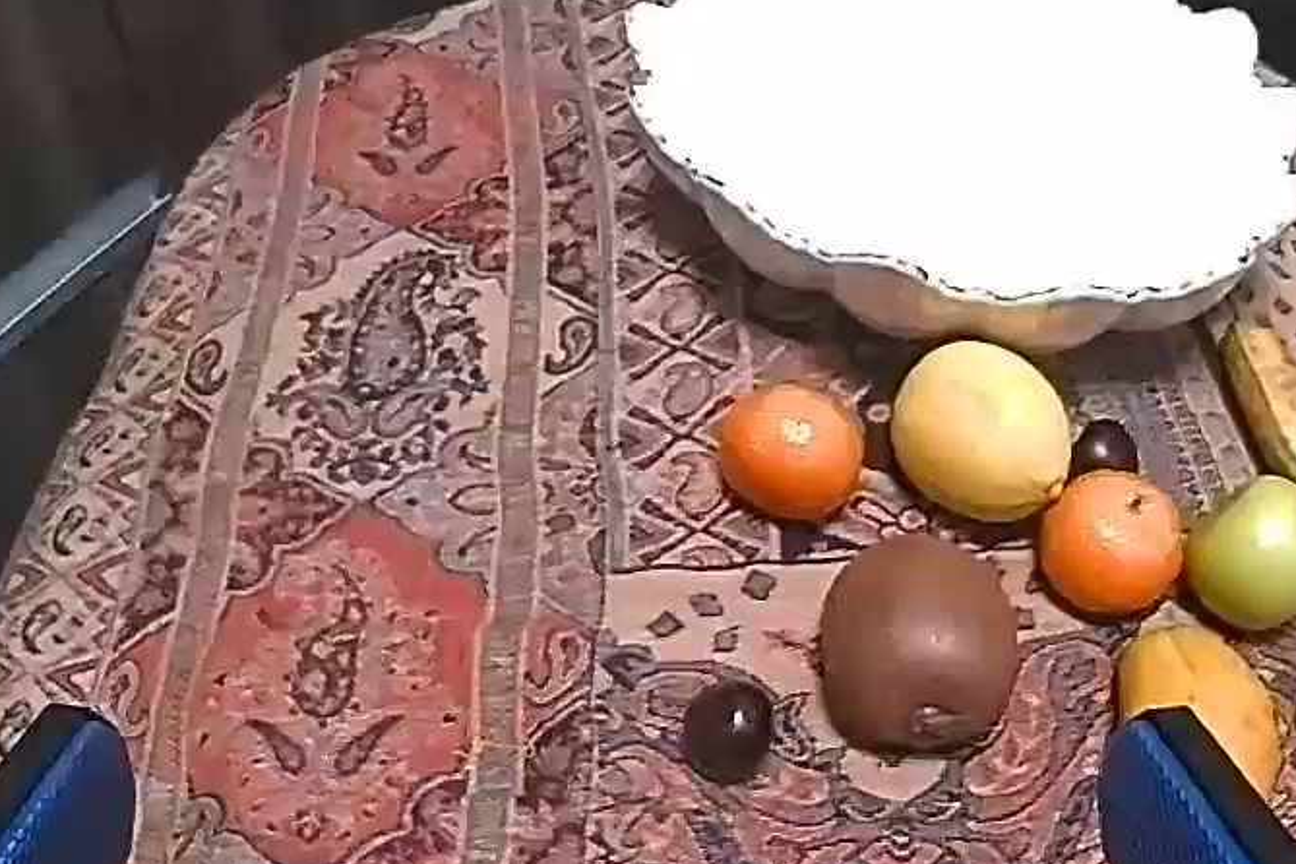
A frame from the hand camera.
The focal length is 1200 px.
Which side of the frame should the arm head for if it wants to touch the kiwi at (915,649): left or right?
Right
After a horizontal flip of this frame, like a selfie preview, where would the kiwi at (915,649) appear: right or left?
Left
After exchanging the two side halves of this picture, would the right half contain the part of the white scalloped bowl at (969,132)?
No
